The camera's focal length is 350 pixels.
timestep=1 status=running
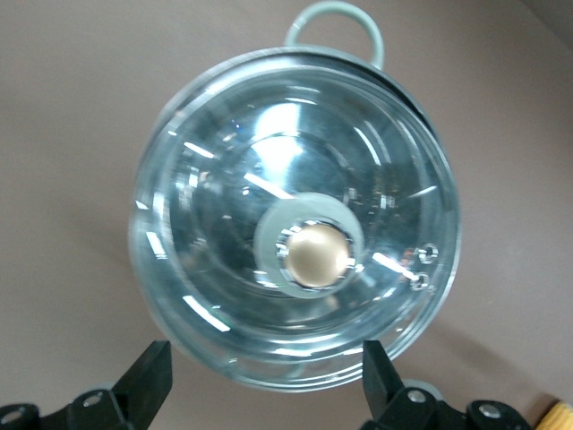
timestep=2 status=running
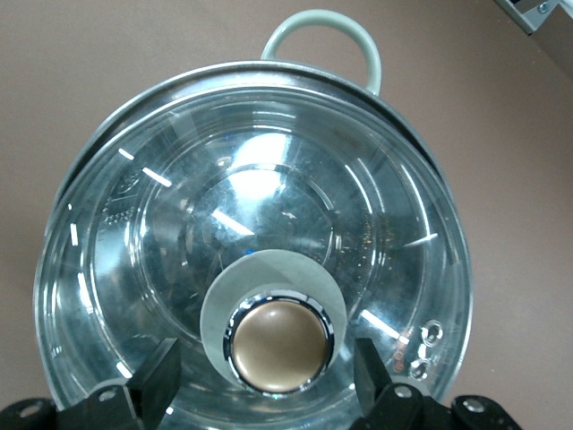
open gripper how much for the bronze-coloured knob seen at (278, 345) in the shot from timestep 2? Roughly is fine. My estimate is 39mm.
